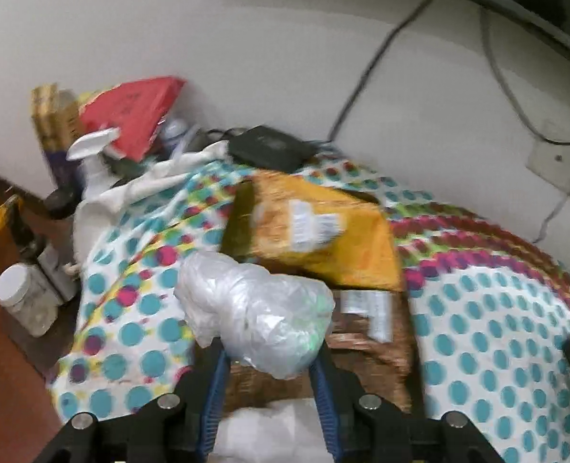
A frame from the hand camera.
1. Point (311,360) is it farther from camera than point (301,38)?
no
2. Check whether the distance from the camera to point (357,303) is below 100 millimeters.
no
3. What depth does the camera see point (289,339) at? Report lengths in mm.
roughly 92 millimeters
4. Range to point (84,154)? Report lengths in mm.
roughly 335 millimeters
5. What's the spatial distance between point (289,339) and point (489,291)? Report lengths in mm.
roughly 327 millimeters
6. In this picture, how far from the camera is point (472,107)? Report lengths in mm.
roughly 324 millimeters
